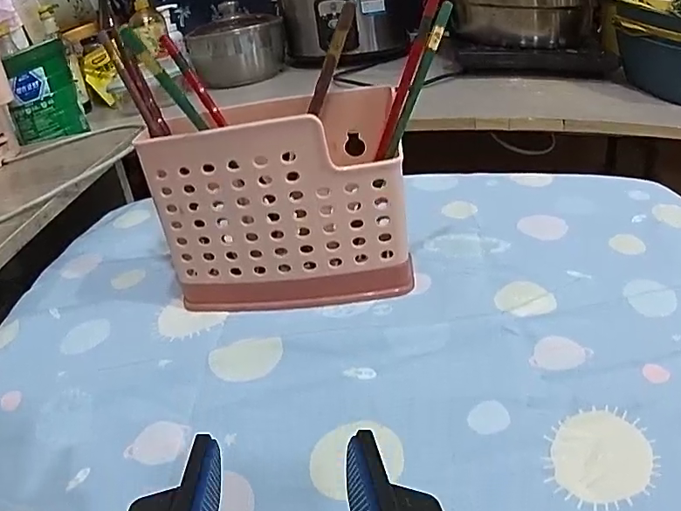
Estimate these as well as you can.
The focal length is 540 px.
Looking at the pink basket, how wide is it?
It's about 17.7 cm across.
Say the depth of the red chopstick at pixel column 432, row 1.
31.2 cm.
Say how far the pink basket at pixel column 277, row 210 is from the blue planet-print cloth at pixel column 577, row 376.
Somewhere around 22.8 cm.
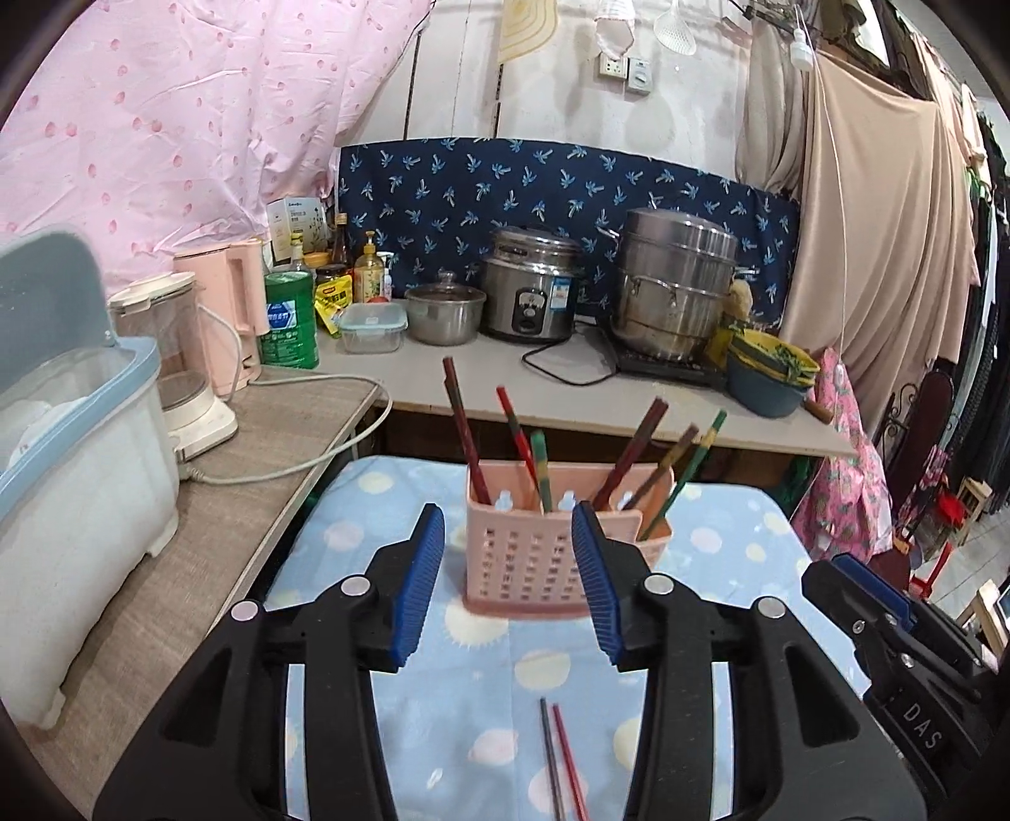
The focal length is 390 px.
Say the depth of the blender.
40.1 cm.
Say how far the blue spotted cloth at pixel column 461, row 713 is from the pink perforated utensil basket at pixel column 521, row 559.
Somewhere around 14.8 cm.
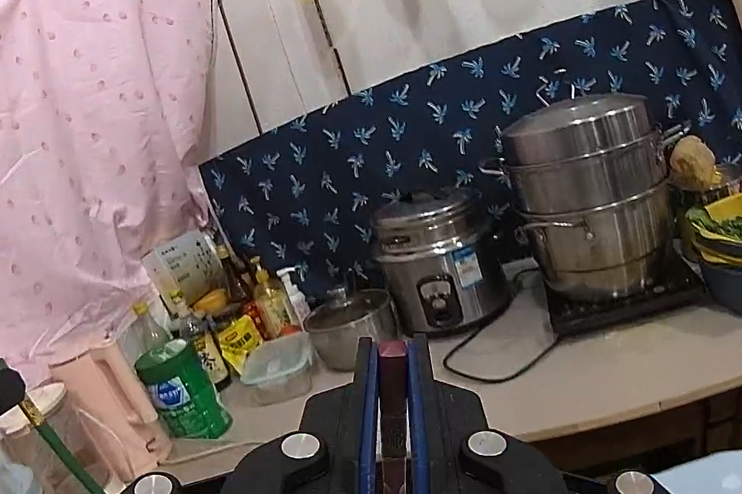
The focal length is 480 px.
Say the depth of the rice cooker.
87.7 cm.
